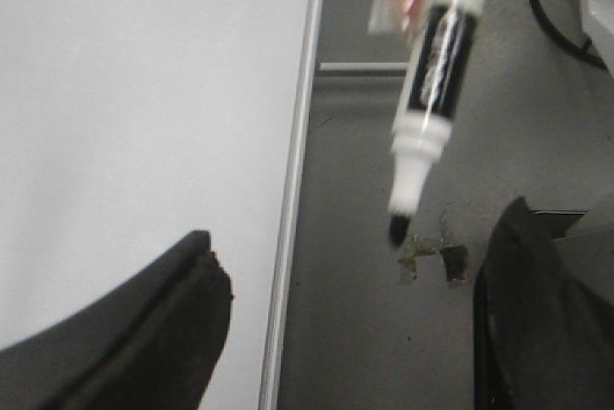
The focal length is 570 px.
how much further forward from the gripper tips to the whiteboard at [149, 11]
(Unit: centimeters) 31.8 cm forward.
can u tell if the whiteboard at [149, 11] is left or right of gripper Left, as far as I can tell.
